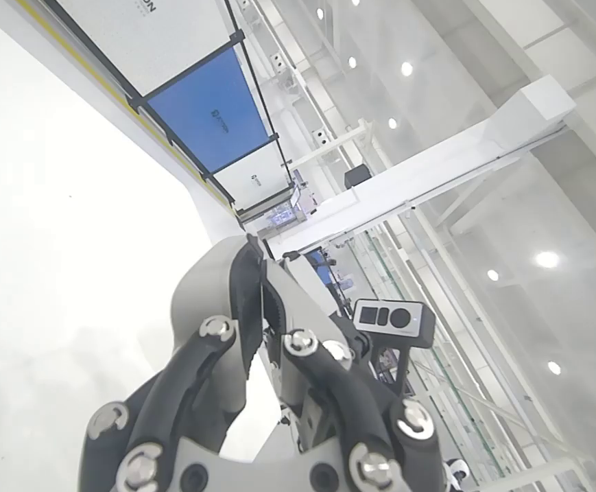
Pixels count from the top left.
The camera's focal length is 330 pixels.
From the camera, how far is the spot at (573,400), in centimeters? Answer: About 451.7 cm.
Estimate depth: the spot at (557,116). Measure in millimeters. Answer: 2945 mm from the camera.
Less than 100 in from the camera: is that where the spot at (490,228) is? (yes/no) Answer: No.
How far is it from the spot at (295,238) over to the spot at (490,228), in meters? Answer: Looks like 2.828 m.
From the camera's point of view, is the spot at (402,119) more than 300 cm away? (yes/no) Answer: Yes.
